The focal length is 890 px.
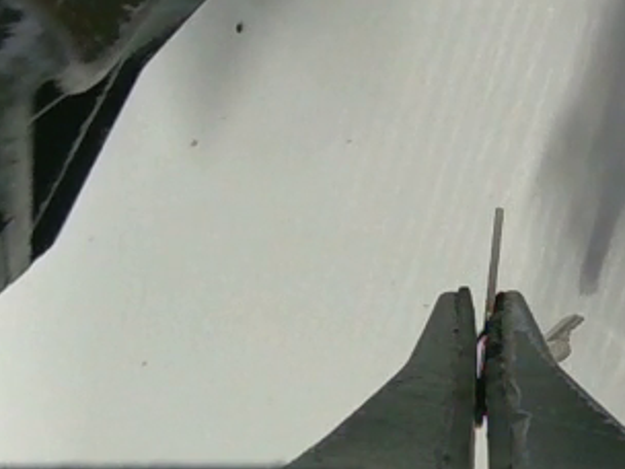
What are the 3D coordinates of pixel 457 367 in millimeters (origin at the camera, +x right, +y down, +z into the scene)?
(17, 16, 105)

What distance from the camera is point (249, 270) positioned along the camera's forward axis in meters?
0.241

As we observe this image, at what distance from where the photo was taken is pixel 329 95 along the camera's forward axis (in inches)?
8.23

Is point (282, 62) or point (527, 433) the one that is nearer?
point (527, 433)

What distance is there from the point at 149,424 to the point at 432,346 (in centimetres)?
18.8

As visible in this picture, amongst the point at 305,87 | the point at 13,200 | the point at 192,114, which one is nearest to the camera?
the point at 13,200

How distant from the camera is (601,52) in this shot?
0.542 ft

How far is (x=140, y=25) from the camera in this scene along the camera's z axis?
16.8cm

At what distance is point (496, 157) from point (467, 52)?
0.075ft

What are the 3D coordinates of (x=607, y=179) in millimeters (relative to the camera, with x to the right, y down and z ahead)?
(59, -11, 172)

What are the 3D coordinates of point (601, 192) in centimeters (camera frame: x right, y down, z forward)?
(5.8, -0.8, 17.3)

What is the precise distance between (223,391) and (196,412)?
15mm

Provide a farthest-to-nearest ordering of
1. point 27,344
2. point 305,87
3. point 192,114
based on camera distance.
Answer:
point 27,344 → point 192,114 → point 305,87

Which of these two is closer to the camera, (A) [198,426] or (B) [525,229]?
(B) [525,229]

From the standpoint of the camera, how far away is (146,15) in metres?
0.170

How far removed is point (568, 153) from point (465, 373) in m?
0.086

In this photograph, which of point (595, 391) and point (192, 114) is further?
point (192, 114)

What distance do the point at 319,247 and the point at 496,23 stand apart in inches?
2.93

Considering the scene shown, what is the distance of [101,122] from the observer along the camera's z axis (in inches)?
7.99

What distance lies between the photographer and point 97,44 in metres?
0.147

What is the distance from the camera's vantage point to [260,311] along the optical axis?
243 mm

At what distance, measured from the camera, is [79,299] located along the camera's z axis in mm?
289

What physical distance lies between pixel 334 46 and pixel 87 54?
0.245 feet
